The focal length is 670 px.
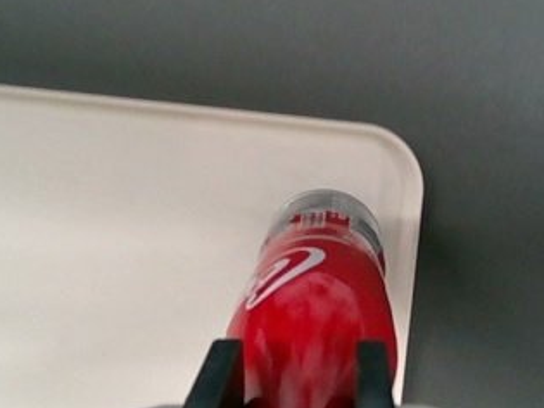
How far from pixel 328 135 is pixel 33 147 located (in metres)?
0.171

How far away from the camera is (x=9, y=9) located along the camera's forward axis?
401mm

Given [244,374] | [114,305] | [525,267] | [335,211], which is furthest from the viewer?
[114,305]

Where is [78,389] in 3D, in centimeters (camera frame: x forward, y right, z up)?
(39.0, -10.7, -10.3)

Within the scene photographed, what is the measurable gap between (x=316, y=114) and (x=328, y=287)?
0.729ft

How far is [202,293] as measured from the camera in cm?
38.3

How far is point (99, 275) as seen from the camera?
0.390m

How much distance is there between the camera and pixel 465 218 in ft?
1.202

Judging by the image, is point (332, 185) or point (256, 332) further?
point (332, 185)

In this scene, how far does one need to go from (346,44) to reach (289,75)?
0.037 meters

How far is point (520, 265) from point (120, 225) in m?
0.226

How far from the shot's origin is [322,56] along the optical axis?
37.8 cm

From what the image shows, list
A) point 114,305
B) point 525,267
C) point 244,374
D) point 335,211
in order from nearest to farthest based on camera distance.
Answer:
point 244,374
point 335,211
point 525,267
point 114,305

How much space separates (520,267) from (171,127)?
0.212 m

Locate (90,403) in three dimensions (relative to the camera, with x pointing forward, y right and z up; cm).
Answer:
(38.9, -10.0, -11.0)

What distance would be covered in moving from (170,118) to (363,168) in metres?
0.115

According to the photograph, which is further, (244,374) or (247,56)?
(247,56)

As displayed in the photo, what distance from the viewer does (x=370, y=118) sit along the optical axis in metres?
0.374

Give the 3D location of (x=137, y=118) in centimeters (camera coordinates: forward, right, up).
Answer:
(38.9, -7.7, 5.0)

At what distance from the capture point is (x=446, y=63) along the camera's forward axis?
1.210 feet

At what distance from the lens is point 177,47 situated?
388 mm

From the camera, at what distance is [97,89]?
393mm

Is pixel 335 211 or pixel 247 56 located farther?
pixel 247 56
